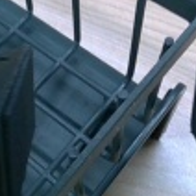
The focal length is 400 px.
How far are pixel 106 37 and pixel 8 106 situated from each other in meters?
0.153

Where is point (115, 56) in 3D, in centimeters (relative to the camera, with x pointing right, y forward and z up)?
(0.9, 22.0, 2.3)

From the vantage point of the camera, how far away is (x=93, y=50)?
22.2cm

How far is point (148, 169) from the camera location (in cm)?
19.3

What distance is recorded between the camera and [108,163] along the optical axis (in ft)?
0.538

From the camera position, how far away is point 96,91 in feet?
0.623

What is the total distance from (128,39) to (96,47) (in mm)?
18

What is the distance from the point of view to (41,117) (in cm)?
18.7

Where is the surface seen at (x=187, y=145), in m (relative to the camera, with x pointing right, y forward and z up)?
(0.043, 0.199, -0.022)

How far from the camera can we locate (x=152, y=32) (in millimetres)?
229

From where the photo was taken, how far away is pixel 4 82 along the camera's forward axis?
0.286 ft

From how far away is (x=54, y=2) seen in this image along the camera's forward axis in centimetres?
23.8

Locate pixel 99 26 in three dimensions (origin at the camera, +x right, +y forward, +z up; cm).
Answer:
(0.0, 23.0, 4.1)

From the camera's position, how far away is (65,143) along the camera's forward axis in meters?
0.181
